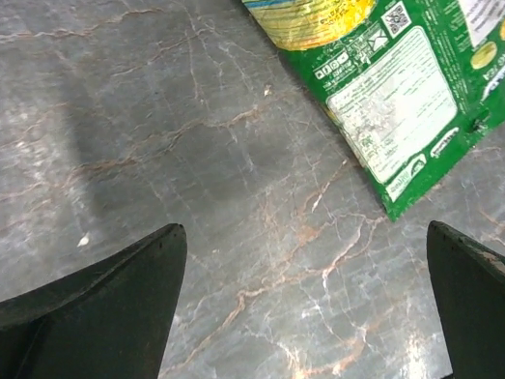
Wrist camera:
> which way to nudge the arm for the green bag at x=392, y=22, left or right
Right
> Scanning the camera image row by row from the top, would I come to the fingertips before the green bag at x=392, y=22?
No
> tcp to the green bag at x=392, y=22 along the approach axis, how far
91 mm
